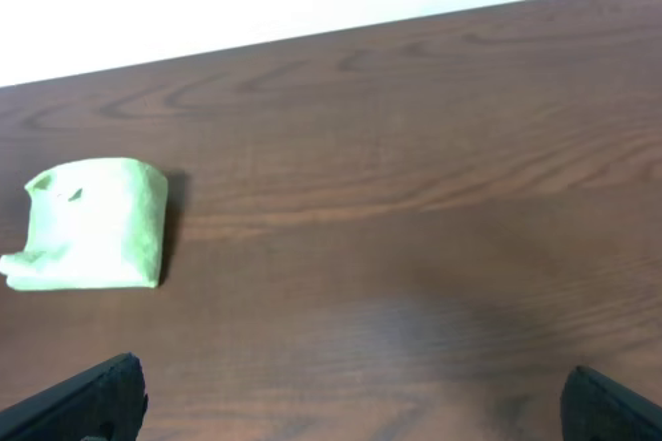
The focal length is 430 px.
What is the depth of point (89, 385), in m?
0.08
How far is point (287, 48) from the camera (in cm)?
60.5
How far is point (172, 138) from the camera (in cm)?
52.6
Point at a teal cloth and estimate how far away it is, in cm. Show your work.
Position in the image: (93, 250)
Opposite edges: (82, 161), (82, 287)
Span in the image = 287 − 161 = 126 px
Real span ≈ 12.0 cm
Distance = focal length × real span ÷ span in the image = 430 × 12.0 ÷ 126 = 41.0 cm
